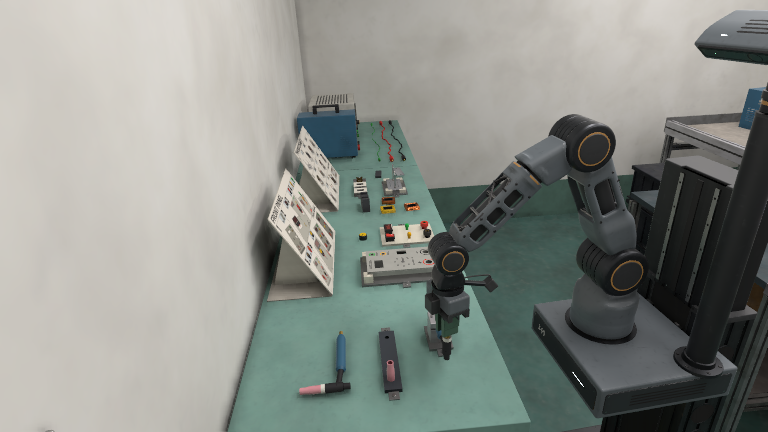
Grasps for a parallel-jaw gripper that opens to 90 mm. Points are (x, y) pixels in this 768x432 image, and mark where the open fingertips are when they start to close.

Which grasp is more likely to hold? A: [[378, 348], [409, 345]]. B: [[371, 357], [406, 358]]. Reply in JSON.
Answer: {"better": "B", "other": "off_balance"}

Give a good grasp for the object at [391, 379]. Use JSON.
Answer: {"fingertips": [[377, 361], [401, 359]]}

